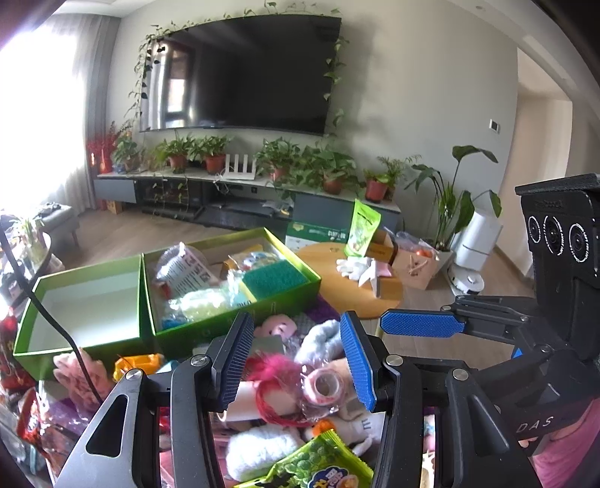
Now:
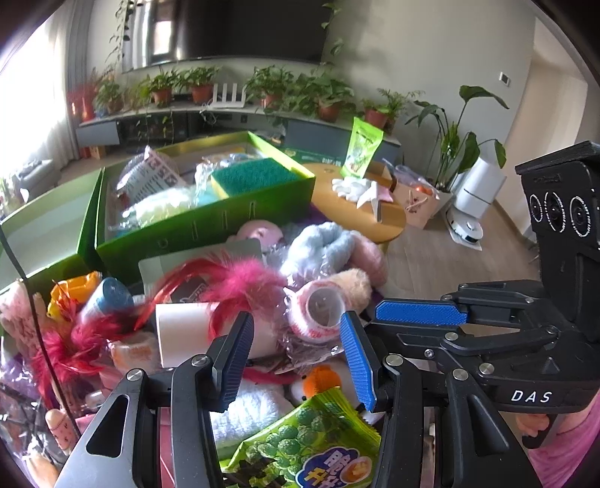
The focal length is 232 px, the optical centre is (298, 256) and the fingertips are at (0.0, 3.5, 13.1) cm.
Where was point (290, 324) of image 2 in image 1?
[304, 395]
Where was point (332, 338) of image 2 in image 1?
[330, 403]
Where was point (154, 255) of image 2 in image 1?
[201, 342]
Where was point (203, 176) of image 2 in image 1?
[235, 282]
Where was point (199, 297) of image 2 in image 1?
[245, 378]
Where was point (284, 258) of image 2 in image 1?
[298, 348]
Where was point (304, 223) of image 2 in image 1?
[312, 315]
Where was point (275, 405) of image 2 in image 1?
[295, 442]
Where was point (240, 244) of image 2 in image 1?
[268, 340]
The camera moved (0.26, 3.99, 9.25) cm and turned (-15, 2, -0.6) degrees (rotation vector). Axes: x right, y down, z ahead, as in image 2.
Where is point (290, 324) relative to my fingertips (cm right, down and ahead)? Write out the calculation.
Match in image 1: (304, 395)
Lens distortion: too large to triangulate
Estimated depth ≈ 14.1 cm
Right of the camera = (x - centre x) · depth / focal length = (290 - 298) · 14.1 / 232 = -0.5 cm
Down from the camera = (y - centre y) · depth / focal length = (324 - 256) · 14.1 / 232 = 4.1 cm
Offset = (right, down, depth) - fingertips = (-0.5, 4.1, 14.1) - (0.0, 3.5, 13.1) = (-0.5, 0.6, 1.0) cm
Is that point where the fingertips would close? maybe
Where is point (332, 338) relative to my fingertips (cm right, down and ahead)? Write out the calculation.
Match in image 1: (330, 403)
Lens distortion: too large to triangulate
Estimated depth ≈ 13.7 cm
Right of the camera ≈ 2.1 cm
Down from the camera ≈ 5.1 cm
Offset = (right, down, depth) - fingertips = (2.1, 5.1, 13.7) - (0.0, 3.5, 13.1) = (2.1, 1.6, 0.6) cm
Is that point where the fingertips would close? maybe
